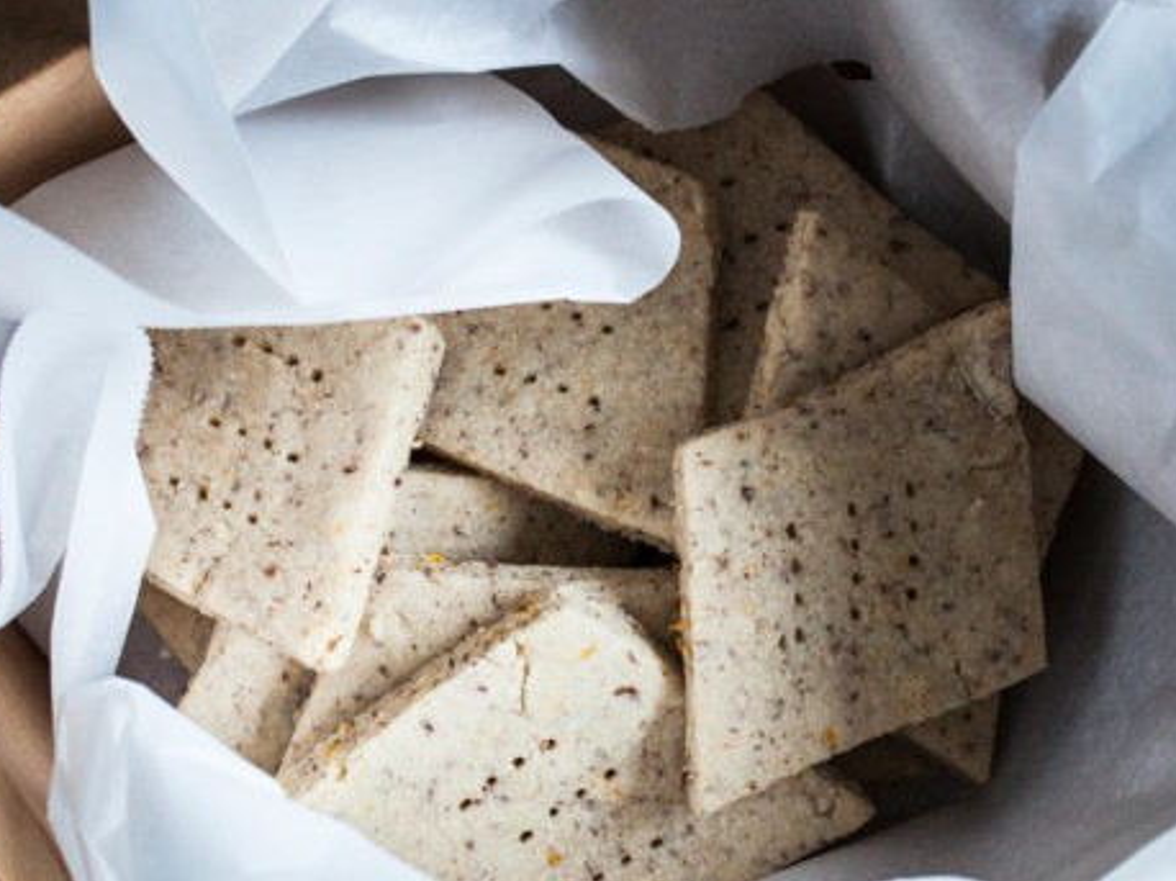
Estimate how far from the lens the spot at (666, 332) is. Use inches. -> 19.2 inches.
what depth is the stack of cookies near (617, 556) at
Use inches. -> 20.0 inches.
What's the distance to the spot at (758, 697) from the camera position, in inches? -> 18.4 inches.
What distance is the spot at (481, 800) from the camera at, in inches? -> 18.7 inches.
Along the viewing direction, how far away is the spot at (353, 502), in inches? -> 18.4 inches.
